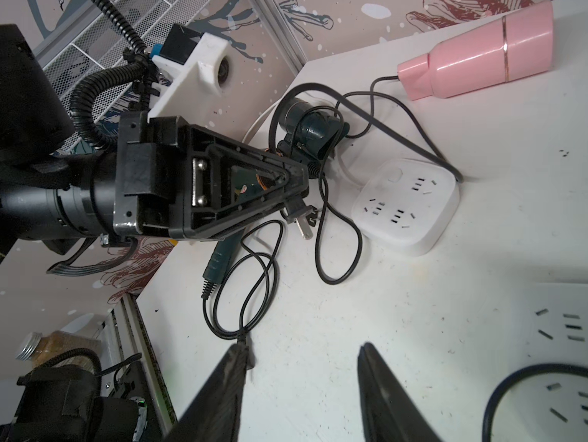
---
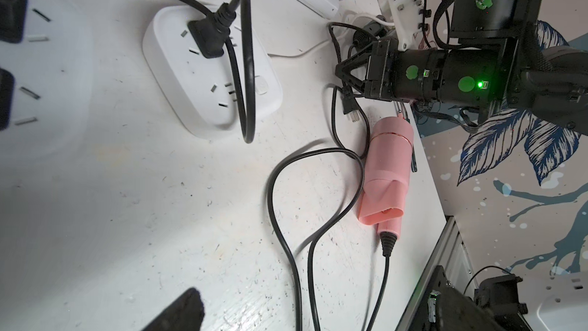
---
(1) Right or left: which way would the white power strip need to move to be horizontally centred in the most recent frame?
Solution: right
